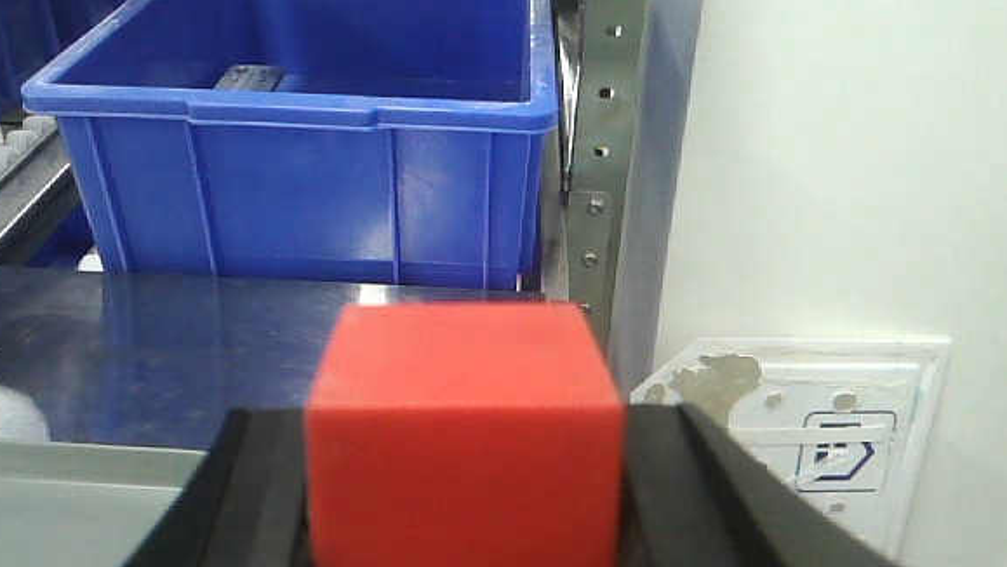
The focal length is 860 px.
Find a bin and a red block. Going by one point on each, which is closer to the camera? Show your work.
Bin: pixel (306, 157), depth ≈ 55.8 cm
Red block: pixel (465, 444), depth ≈ 8.8 cm
Comparison: 8.8 < 55.8
Closer: red block
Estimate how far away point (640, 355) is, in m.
0.886
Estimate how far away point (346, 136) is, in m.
0.548
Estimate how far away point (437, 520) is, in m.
0.093
